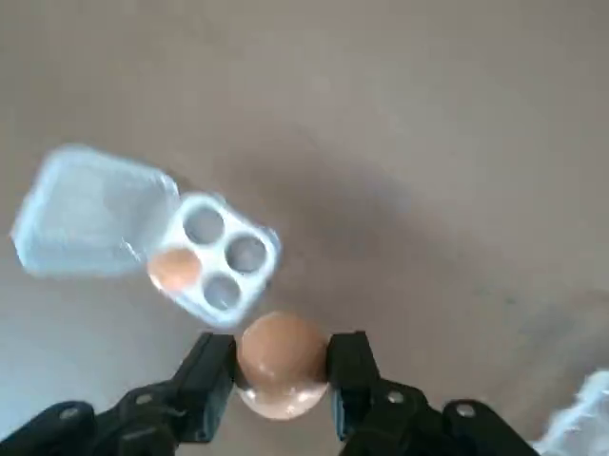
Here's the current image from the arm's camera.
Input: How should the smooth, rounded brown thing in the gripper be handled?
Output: Hold it gently and set it down softly, since it looks like an egg and could crack.
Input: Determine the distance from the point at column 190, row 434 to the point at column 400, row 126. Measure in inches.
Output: 11 inches
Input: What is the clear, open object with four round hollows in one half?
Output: It looks like a small plastic egg carton with its lid open.
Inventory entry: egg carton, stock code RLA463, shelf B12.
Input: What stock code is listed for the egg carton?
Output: The stock code listed is RLA463.
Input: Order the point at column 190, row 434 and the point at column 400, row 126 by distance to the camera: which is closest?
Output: the point at column 190, row 434
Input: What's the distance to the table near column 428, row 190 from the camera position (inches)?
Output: 13 inches
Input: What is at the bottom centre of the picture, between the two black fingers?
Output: It looks like a brown egg.
